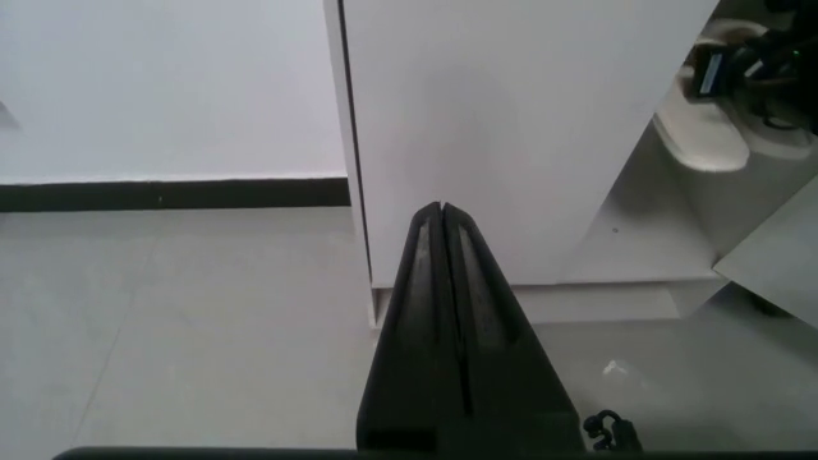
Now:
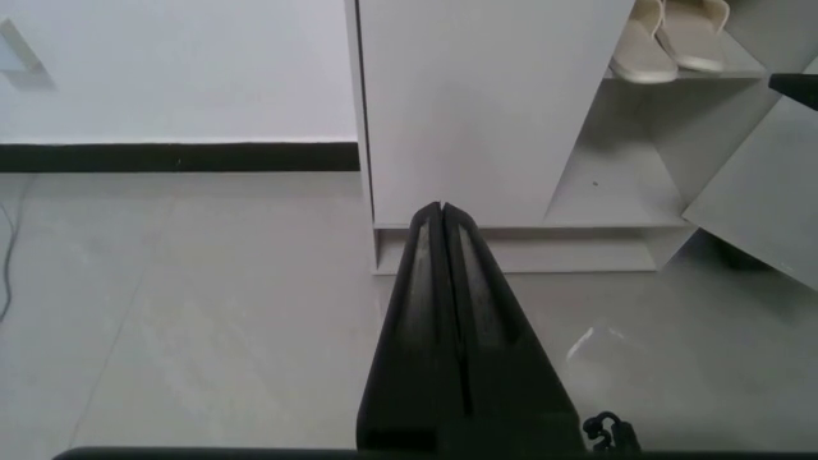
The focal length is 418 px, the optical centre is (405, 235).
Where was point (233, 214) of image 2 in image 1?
[217, 257]
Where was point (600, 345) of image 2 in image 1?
[621, 409]
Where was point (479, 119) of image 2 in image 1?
[489, 181]
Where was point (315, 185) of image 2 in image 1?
[306, 224]
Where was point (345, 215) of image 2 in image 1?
[339, 258]
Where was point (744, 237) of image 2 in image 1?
[789, 297]
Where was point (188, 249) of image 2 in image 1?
[168, 299]
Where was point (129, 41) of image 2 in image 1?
[96, 76]
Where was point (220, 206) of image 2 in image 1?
[203, 248]
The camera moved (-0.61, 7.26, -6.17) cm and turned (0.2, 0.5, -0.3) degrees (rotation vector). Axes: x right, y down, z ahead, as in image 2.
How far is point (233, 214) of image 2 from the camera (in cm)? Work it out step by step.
In image 1: (217, 257)
Lens distortion: small
Corrected for the turn = (217, 257) rotated by (-0.2, -0.5, 0.3) degrees = (212, 258)
Parallax in y = 258 - 214 = 44 px
Pixels from centre = 258 - 235 = 23 px
Depth = (focal length * move down - pixels from centre * move ahead) / parallax = (418 * 7.26 - 23 * (-6.17)) / 44 = (3034.68 - (-141.91)) / 44 = 3176.59 / 44 = 72.2 cm
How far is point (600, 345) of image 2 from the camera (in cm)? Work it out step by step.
In image 1: (621, 409)
Lens distortion: small
Corrected for the turn = (621, 409) rotated by (-0.2, -0.5, 0.3) degrees = (616, 411)
Parallax in y = 411 - 345 = 66 px
Pixels from centre = 411 - 235 = 176 px
Depth = (focal length * move down - pixels from centre * move ahead) / parallax = (418 * 7.26 - 176 * (-6.17)) / 66 = (3034.68 - (-1085.92)) / 66 = 4120.6 / 66 = 62.4 cm
